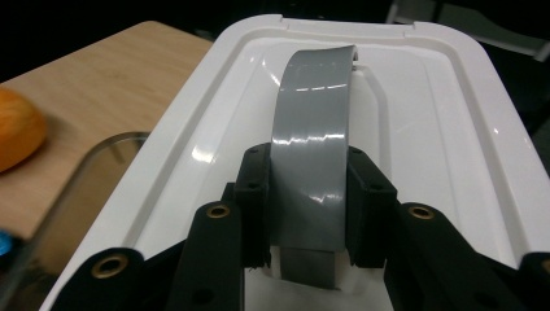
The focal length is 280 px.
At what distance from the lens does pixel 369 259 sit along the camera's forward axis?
0.265 feet

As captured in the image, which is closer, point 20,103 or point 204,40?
point 20,103

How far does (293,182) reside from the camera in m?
0.095

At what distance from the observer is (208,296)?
4.9cm

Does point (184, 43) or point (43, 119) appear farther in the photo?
point (184, 43)

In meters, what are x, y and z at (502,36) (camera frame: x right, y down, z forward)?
(1.205, -0.626, 1.479)

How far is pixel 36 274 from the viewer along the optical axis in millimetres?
241

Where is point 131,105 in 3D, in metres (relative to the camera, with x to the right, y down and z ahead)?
(-0.236, -0.082, 0.464)

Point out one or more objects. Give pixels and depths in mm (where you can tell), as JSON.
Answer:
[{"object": "white lid", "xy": [420, 117]}, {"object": "orange plush toy", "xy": [16, 127], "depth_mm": 340}]

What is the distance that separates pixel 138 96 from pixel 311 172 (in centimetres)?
47.0

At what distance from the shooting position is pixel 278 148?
0.330 feet

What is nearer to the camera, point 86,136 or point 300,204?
point 300,204

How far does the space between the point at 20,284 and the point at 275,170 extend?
0.267 metres

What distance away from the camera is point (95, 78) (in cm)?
51.2

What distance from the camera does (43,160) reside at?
0.382m

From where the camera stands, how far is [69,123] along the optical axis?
1.413ft

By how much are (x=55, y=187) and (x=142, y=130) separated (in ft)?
0.432

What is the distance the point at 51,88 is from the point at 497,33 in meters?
1.938
